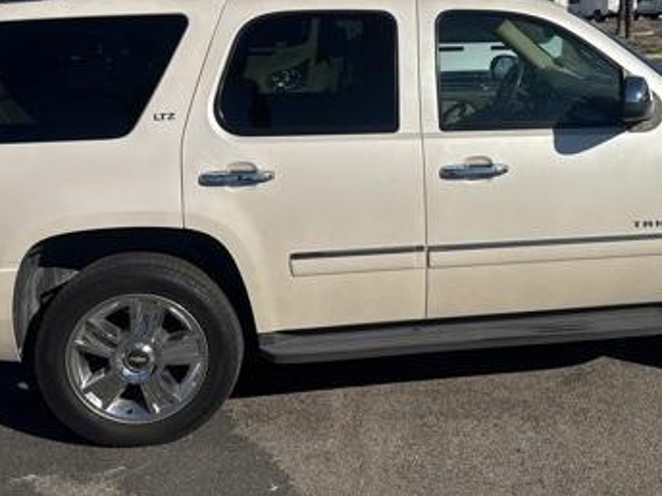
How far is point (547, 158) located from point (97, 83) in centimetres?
183

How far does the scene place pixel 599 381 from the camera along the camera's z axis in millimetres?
4181

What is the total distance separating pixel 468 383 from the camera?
14.0 feet

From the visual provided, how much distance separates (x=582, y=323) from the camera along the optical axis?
389 cm

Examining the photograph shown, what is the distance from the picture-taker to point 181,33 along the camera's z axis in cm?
372

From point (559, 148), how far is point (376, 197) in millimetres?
776

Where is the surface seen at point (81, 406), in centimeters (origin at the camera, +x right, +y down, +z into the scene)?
(-98, 62, 387)

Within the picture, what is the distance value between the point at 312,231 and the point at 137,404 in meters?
1.02

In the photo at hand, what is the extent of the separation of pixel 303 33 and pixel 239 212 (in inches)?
31.2

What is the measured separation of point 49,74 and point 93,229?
66cm

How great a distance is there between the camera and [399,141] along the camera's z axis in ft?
12.0

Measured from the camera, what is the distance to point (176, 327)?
3855 mm

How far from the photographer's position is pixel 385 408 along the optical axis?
4089mm

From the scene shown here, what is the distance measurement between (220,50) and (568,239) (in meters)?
1.62

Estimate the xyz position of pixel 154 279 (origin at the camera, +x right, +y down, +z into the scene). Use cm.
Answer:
(-68, 12, 372)

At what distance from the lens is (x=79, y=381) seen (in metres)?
3.86

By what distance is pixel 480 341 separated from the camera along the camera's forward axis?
3844 mm

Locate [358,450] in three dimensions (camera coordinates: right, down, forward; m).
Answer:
(0.12, 0.80, 3.76)
